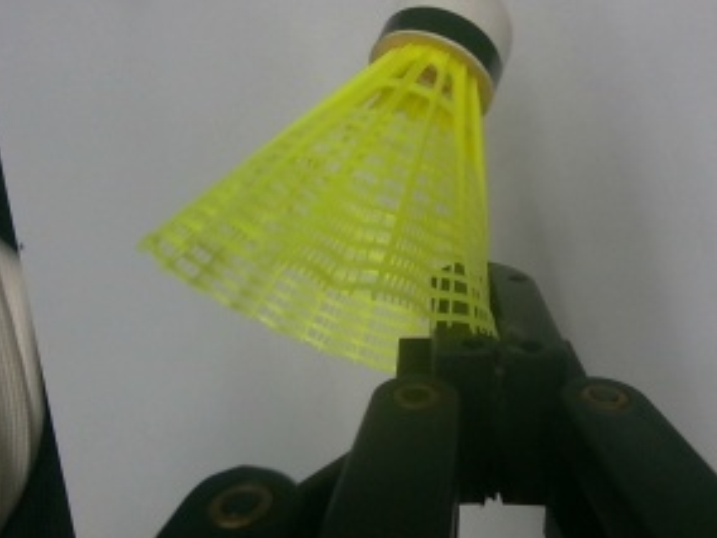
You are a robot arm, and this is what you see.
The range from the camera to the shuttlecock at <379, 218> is 90 millimetres.
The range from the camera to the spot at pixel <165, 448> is 214 millimetres.
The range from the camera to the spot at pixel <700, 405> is 196 millimetres.
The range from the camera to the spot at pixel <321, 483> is 66 millimetres.
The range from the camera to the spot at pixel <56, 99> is 231 millimetres.
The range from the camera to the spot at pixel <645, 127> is 208 millimetres.
